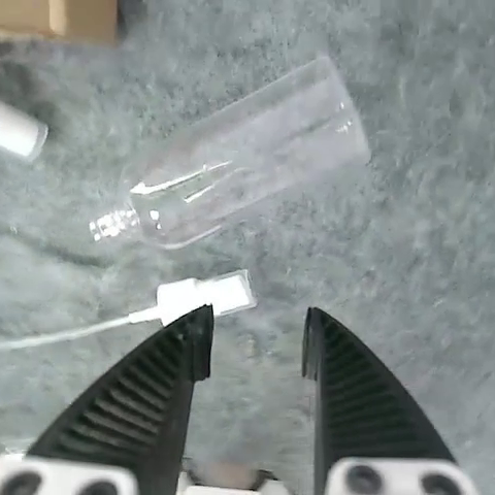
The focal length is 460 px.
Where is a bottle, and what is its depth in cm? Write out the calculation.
Position in the image: (292, 131)
Endpoints: (92, 235), (353, 105)
Span in the image = √((353 - 92)² + (235 - 105)²) = 292 px
True span ≈ 13.0 cm
Distance = focal length · true span / span in the image = 460 · 13.0 / 292 = 20.5 cm
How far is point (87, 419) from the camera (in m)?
0.088
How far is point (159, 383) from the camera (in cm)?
10.0
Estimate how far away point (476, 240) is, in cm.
21.4
